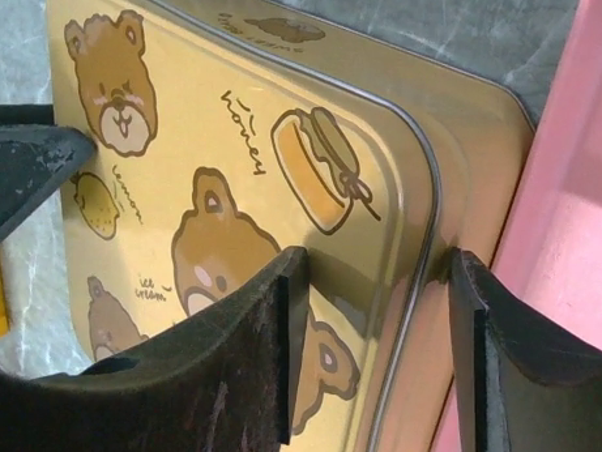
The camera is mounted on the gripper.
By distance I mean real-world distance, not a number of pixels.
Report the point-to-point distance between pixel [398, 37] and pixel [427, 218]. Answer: About 8.6 centimetres apart.
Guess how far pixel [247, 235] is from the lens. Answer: About 17.2 centimetres.
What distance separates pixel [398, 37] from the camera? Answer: Pixel [398, 37] sits about 18.9 centimetres away.
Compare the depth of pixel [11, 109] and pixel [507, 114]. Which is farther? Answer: That would be pixel [11, 109].
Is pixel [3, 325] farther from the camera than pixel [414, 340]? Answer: Yes.
